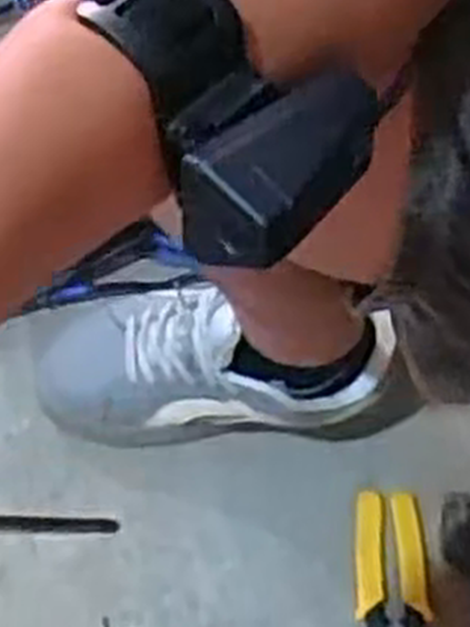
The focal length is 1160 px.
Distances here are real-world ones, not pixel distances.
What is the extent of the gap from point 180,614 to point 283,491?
10.9 centimetres

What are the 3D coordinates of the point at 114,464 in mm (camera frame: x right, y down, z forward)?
(-86, 106, 841)

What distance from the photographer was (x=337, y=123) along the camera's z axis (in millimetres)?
329

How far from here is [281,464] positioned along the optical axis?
2.811ft

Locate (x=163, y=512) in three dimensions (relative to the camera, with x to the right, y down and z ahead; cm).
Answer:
(-4.9, 13.7, 82.9)

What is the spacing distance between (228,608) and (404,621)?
0.120 meters

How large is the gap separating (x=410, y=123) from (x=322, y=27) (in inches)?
2.53

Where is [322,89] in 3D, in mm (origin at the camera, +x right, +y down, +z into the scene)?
(25, -64, 327)

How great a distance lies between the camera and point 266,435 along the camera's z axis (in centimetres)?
86.4

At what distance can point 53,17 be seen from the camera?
1.011ft

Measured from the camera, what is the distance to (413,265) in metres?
0.460

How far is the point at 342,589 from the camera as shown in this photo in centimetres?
82.9

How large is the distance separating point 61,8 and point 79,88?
0.028m

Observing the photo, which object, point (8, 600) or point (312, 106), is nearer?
point (312, 106)

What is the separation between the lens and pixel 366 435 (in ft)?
2.847

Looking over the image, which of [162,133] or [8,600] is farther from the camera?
[8,600]

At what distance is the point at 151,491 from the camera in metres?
0.830

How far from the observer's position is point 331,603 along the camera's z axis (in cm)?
82.6

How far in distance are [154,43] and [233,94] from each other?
0.028 metres

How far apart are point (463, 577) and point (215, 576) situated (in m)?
0.172
